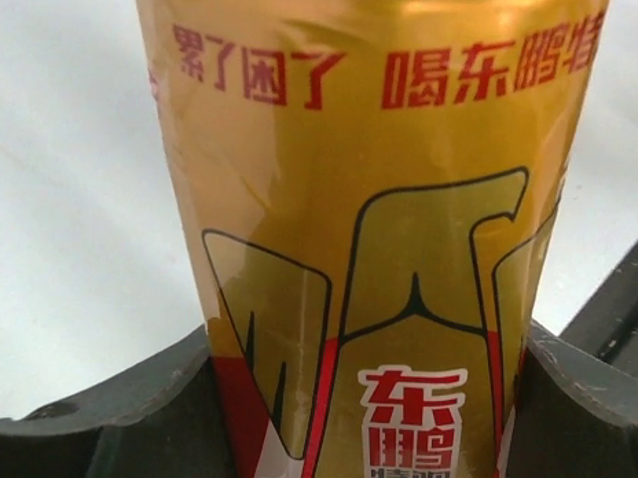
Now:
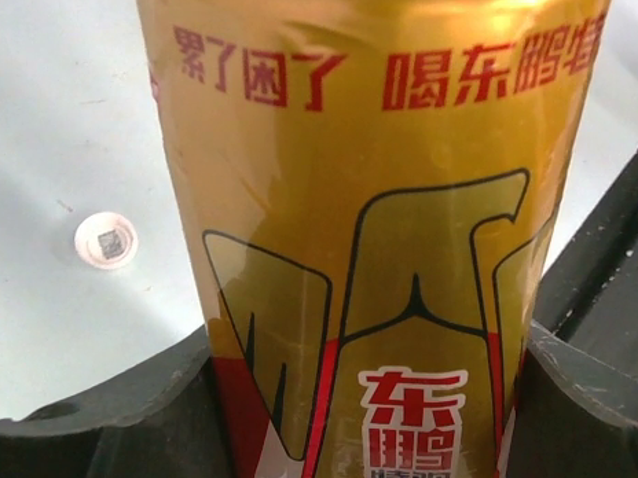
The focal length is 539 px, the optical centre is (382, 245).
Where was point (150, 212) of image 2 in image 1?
hidden
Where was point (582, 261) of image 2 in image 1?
[623, 293]
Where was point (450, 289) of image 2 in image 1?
moved
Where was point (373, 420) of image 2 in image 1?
moved
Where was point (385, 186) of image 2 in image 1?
moved
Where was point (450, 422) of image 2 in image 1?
moved
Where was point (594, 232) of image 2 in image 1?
out of view
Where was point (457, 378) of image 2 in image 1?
moved
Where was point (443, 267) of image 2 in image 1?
moved
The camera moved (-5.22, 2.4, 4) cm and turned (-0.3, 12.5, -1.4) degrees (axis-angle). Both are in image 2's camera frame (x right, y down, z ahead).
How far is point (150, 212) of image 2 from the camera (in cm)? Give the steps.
Same point in image 1: hidden, so can't triangulate
Depth by eye ≈ 31.0 cm
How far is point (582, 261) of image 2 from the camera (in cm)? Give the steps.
Same point in image 1: (623, 293)
Lens distortion: small
Corrected for the turn = (623, 293) rotated by (0.3, -12.5, 1.4) degrees = (491, 291)
Parallax in x = 491 − 582 = -91 px
Pixels from centre = 491 − 382 = 109 px
Depth = (focal length × move right − pixels from centre × move ahead) ÷ parallax = (539 × (-5.22) − 109 × 4) ÷ (-91) = (-2813.58 − 436) ÷ (-91) = -3249.58 ÷ (-91) = 35.7 cm
